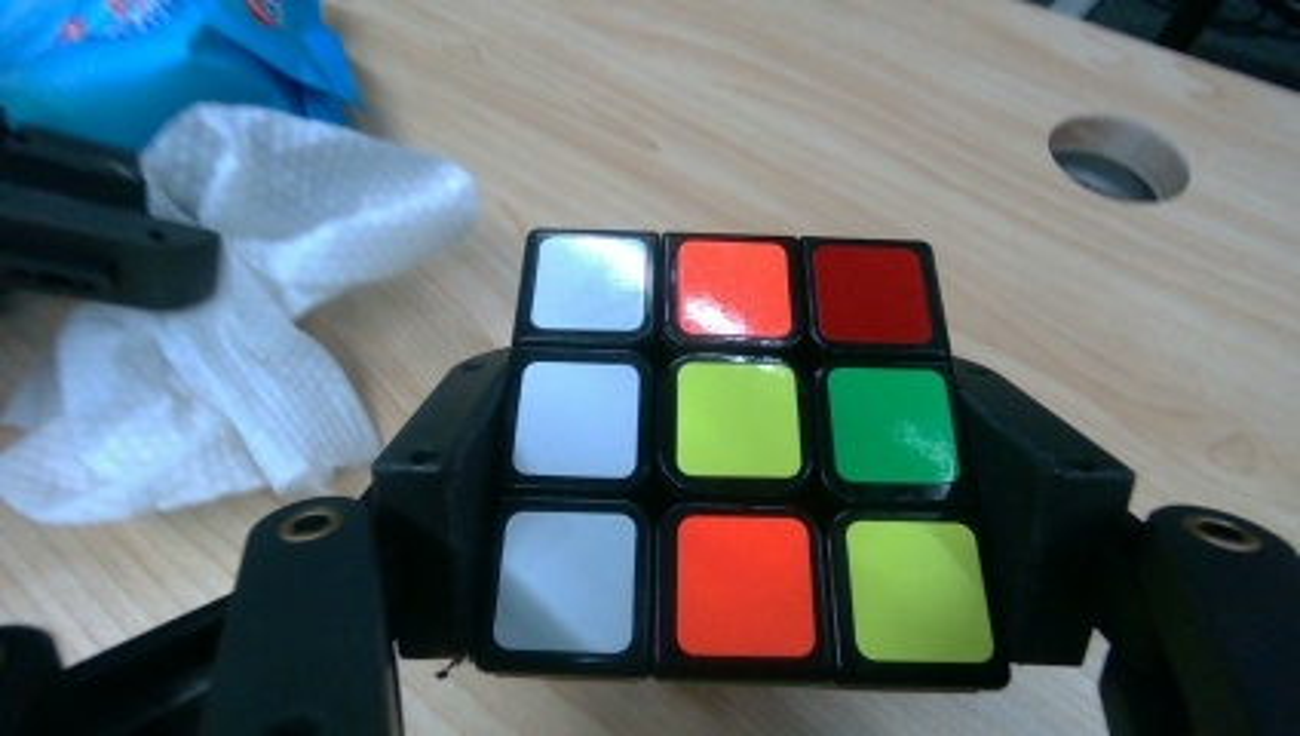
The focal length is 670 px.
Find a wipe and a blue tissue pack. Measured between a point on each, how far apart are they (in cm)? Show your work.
Wipe: at (188, 406), depth ≈ 17.3 cm
Blue tissue pack: at (111, 62), depth ≈ 18.5 cm
Gap across the image ≈ 10.0 cm
Depth gap = 18.5 - 17.3 = 1.2 cm
Total distance = √(gap across the image² + depth gap²) = √(10.0² + 1.2²) = 10.1 cm
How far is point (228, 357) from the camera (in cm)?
16.9
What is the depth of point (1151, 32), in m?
1.394
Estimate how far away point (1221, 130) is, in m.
0.260
